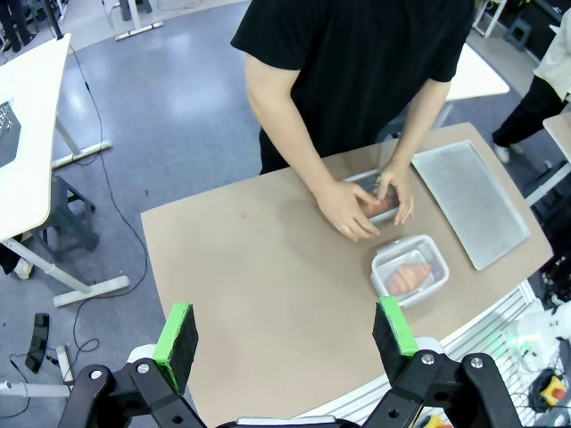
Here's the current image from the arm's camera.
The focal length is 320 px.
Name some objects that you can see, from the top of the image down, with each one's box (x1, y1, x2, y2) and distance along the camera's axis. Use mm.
1. gray stool: [504, 17, 532, 51], 3157 mm
2. white table: [0, 35, 128, 307], 1060 mm
3. white table: [433, 44, 509, 128], 1250 mm
4. silver metal tray: [412, 140, 530, 270], 896 mm
5. clear plastic container: [345, 169, 398, 225], 875 mm
6. gray stool: [31, 177, 99, 261], 1338 mm
7. clear plastic container: [371, 235, 450, 308], 798 mm
8. black plastic part: [25, 313, 49, 374], 1282 mm

